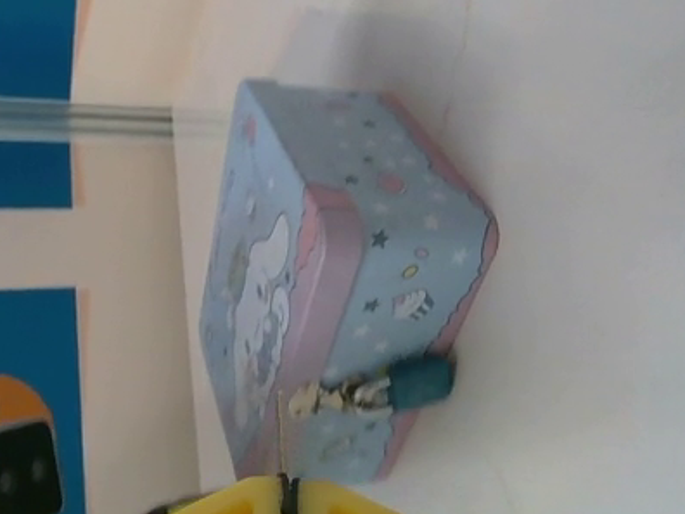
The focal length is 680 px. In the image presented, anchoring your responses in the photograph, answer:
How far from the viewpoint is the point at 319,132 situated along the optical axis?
0.281 metres

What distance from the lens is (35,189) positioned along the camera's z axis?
2.854 ft

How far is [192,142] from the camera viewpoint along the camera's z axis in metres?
0.776

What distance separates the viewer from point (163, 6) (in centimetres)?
72.3

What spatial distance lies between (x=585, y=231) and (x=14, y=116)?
0.838 metres

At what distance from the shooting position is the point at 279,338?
0.268 m

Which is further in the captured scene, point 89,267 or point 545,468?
point 89,267

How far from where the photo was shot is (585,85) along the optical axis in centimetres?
22.4

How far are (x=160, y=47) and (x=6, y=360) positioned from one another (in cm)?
42.4

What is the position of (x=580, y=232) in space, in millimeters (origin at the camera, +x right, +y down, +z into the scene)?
(77, -8, 227)

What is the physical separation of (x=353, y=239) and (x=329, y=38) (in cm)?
21.8

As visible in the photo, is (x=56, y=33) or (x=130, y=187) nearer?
(x=56, y=33)

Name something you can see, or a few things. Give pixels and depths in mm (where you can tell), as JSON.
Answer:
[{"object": "white table", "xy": [635, 201], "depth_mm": 207}, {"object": "pale blue cartoon tin", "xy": [341, 262], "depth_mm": 234}, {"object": "key", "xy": [281, 435]}, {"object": "padlock", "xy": [414, 379], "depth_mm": 280}]

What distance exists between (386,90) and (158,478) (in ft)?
2.132

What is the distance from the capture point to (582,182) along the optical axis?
0.226 m

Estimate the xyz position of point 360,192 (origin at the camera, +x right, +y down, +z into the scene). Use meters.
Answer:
(0.006, -0.023, 0.252)

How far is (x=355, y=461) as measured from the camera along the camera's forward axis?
324 mm

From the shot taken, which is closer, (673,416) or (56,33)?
(673,416)
